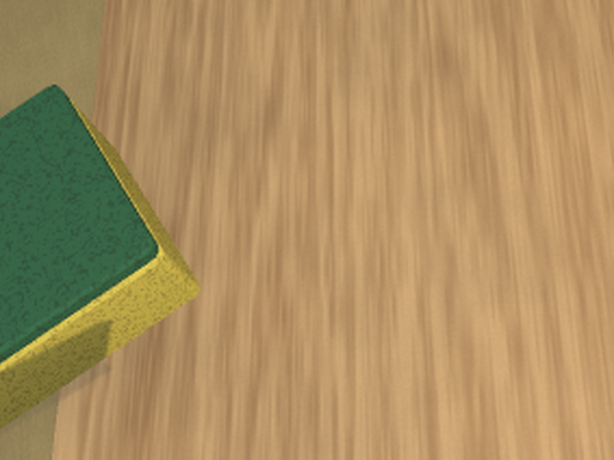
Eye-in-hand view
[request] Estimate, in the real 3D scene, the distance from pixel (584, 437) to pixel (497, 5). Give it in cm.
[reply] 14.2 centimeters
[request] Tell me if pixel (497, 5) is nearer to the camera than 10 centimeters. Return a boolean.
[reply] false
[request] How far away does pixel (367, 361) sit from the point where this was shot, in cm?
[reply] 19.6 centimeters
[request] Of pixel (378, 176) and pixel (152, 270), which lies nearer to the camera?
[reply] pixel (152, 270)
[request] Tell me the distance from the camera to pixel (580, 150). Give it in cm.
[reply] 20.9 centimeters
[request] Compute the depth of pixel (584, 437) in camera coordinates. Give it in cm.
[reply] 17.5 centimeters
